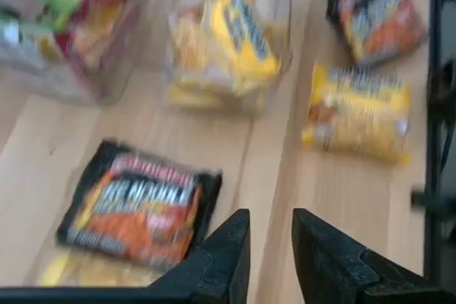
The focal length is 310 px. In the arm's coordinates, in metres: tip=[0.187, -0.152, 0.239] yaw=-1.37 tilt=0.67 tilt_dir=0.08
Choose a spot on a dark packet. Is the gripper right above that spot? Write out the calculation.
Dark packet: at (139, 201)
Spot straight below the gripper: (233, 260)
Gap right in the image ≈ -0.101 m
Gap up in the image ≈ 0.056 m
Image right, in the arm's axes = (cos(yaw), sin(yaw)) = (cos(-1.37), sin(-1.37)) = (0.199, -0.980)
Image up, in the arm's axes = (-sin(yaw), cos(yaw)) = (0.980, 0.199)
Move = gap right × image right + gap up × image up = -0.101 × (0.199, -0.980) + 0.056 × (0.980, 0.199) = (0.035, 0.110) m
Target = tip + move = (0.187, -0.152) + (0.035, 0.110) = (0.222, -0.042) m
Distance to move = √(0.035² + 0.110²) = 0.115 m
Lined up (within 0.02 m)? 0.115 ≥ 0.02, so no
